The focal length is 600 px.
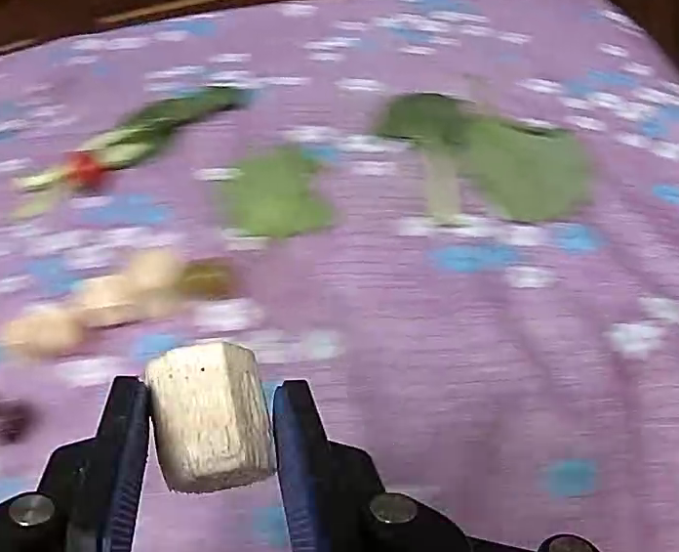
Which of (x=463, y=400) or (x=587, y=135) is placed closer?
(x=463, y=400)

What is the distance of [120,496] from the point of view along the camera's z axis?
83 mm

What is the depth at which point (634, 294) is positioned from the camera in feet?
1.04

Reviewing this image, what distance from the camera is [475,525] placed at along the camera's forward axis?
0.24 meters

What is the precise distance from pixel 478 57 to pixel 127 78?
0.36m

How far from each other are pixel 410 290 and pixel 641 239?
6.11 inches

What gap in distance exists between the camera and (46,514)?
7.2cm

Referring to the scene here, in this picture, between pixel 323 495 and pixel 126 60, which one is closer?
pixel 323 495

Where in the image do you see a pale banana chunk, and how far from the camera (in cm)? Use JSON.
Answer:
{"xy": [209, 430], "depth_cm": 11.3}

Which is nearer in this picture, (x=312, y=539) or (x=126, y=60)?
(x=312, y=539)

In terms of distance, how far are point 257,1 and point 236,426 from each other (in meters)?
1.32

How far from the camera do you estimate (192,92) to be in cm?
53.9

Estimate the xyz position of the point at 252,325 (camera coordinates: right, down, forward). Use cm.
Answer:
(-4.8, 2.8, 33.2)

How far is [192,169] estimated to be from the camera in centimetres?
44.5

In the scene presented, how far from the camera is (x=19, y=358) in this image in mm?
325

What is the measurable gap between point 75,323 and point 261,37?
1.348ft

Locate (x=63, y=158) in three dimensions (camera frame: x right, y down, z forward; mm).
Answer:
(-242, -104, 485)

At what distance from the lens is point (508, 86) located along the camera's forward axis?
1.597 ft
